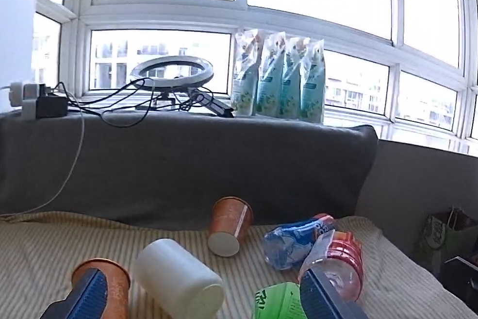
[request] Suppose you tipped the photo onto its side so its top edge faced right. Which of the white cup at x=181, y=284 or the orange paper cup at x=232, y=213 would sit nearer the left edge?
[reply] The white cup.
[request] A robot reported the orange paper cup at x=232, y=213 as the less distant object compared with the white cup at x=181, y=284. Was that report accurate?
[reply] No.
